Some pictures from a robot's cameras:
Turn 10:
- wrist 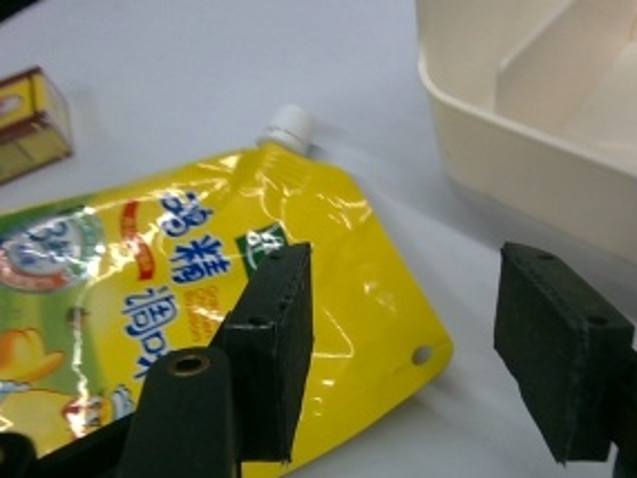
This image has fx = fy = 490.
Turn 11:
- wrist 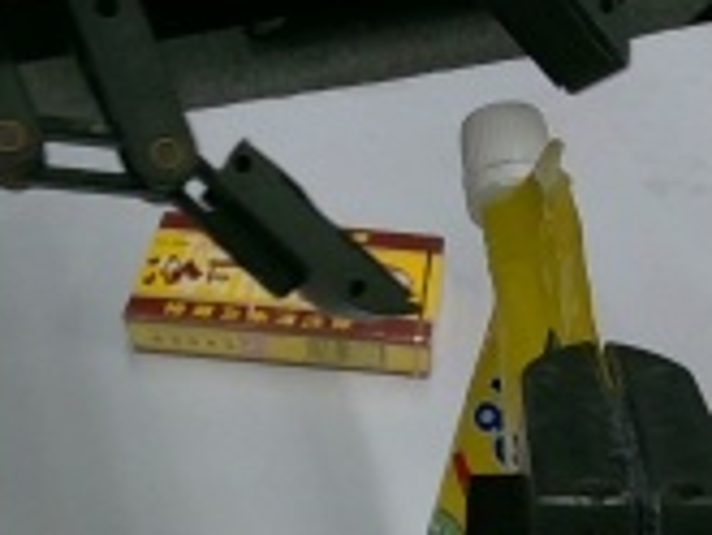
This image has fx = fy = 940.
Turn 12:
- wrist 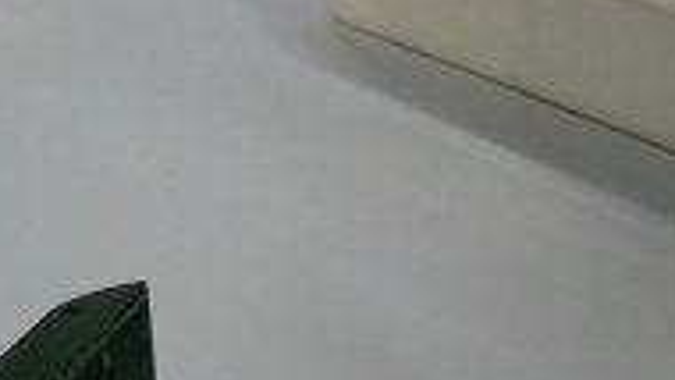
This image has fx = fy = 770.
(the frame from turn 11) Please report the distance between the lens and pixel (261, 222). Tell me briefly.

The distance between the lens and pixel (261, 222) is 164 millimetres.

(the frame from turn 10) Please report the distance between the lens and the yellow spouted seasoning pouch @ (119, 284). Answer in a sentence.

The z-distance from the camera to the yellow spouted seasoning pouch @ (119, 284) is 192 millimetres.

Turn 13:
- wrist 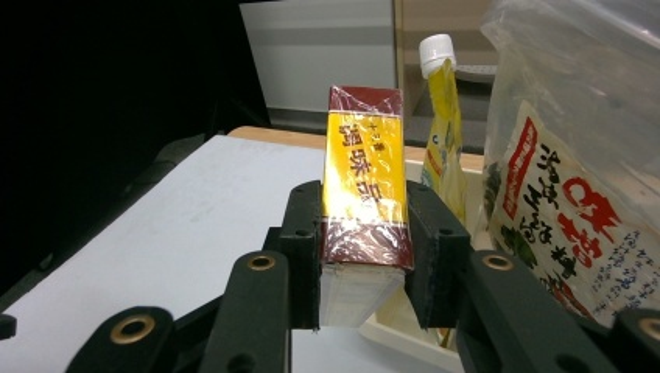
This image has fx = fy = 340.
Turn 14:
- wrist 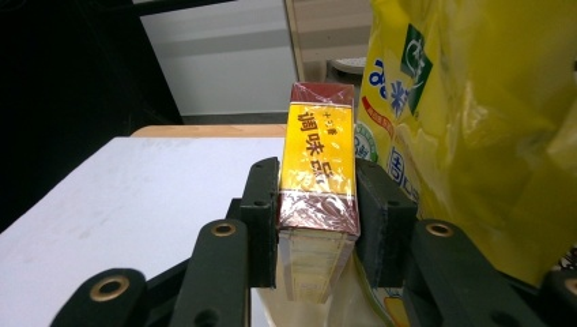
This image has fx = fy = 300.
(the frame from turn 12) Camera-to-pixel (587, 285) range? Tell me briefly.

The distance between the lens and pixel (587, 285) is 179 millimetres.

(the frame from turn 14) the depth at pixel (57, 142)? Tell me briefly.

The distance from the camera to pixel (57, 142) is 1217 millimetres.

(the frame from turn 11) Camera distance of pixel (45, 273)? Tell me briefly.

The camera sees pixel (45, 273) at a depth of 428 millimetres.

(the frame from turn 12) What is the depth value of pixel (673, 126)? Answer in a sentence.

From the look of it, pixel (673, 126) is 188 millimetres from the camera.

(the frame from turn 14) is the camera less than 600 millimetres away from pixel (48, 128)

No.

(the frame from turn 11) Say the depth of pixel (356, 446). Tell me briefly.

Pixel (356, 446) appears at a camera distance of 357 millimetres.

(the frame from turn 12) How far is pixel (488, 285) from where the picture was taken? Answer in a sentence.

From where the picture was taken, pixel (488, 285) is about 182 millimetres away.

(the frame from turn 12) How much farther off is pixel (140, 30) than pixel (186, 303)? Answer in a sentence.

Measured from the camera, pixel (140, 30) sits behind pixel (186, 303) by 73 millimetres.

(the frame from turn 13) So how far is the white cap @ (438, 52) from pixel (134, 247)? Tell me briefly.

Straight-line distance, the white cap @ (438, 52) to pixel (134, 247): 410 millimetres.

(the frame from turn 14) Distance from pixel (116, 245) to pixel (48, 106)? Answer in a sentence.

Taking depth into account, pixel (48, 106) and pixel (116, 245) are 1183 millimetres apart.

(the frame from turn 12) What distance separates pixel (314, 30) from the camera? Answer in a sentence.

From where the picture was taken, pixel (314, 30) is about 252 millimetres away.

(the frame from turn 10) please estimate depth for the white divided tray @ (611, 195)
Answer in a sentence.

From the lens, the white divided tray @ (611, 195) is about 133 millimetres away.

